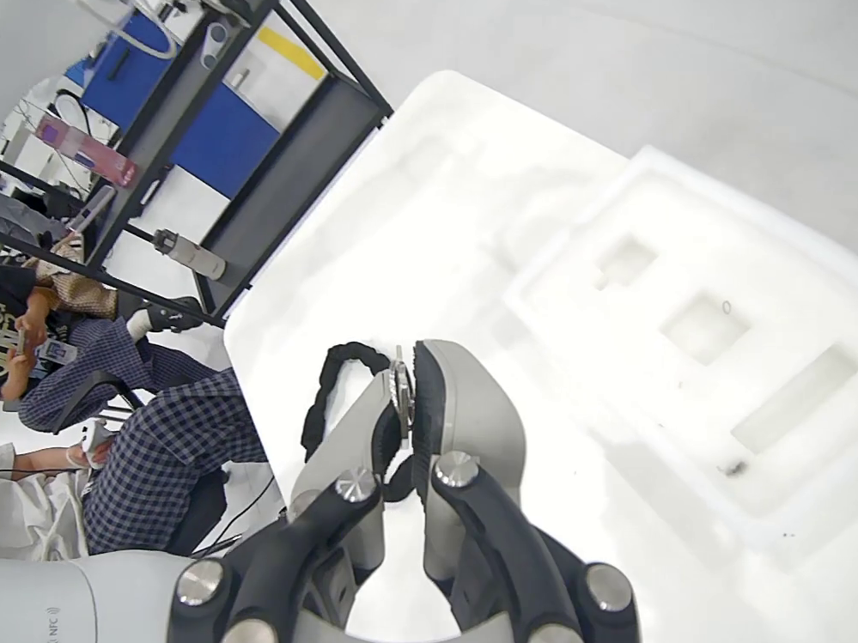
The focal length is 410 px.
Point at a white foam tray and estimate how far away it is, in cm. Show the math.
Location: (758, 354)
Endpoints: (641, 436), (824, 237)
Size in the image = sqrt((824 - 641)**2 + (436 - 237)**2) = 270 px
True size ~ 20.3 cm
Depth = focal length * true size / size in the image = 410 * 20.3 / 270 = 30.8 cm
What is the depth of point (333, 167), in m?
1.08
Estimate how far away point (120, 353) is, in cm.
120.3
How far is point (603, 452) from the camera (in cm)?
37.6
